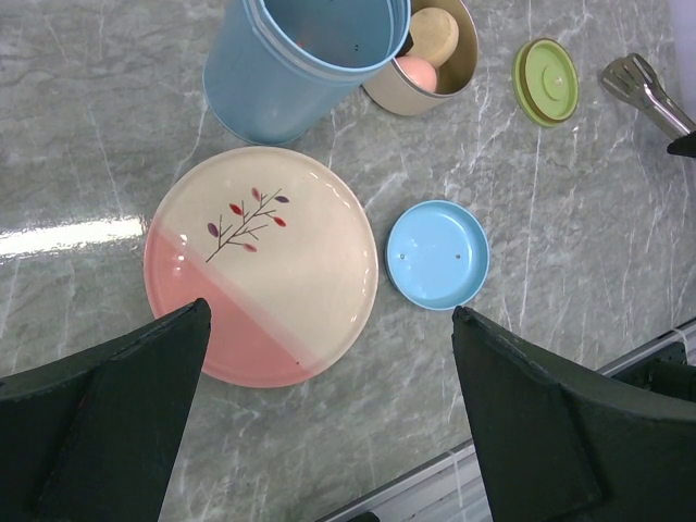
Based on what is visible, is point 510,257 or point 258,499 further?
point 510,257

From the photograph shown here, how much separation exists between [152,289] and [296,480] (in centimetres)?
21.6

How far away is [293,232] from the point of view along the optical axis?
38.8 cm

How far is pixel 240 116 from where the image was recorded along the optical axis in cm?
34.6

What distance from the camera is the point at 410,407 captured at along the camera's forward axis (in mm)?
451

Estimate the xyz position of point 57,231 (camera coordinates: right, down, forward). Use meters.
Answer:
(-0.214, -0.024, 0.311)

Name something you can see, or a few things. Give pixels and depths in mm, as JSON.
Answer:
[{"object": "round steel lunch box", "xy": [470, 66], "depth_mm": 428}]

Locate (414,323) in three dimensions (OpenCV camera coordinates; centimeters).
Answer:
(7.3, 6.4, 45.8)

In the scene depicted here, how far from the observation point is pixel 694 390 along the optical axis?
586mm

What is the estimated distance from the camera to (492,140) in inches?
20.50

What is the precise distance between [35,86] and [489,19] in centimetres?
49.5

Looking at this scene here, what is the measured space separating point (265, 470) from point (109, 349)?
0.323 metres

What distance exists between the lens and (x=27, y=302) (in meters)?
0.301

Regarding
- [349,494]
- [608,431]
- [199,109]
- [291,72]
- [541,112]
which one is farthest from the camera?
[541,112]

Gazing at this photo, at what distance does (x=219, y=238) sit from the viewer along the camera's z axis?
0.357 metres

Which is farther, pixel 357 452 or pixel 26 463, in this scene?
pixel 357 452

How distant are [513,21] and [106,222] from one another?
0.541 m

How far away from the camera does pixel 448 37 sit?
41.6 centimetres
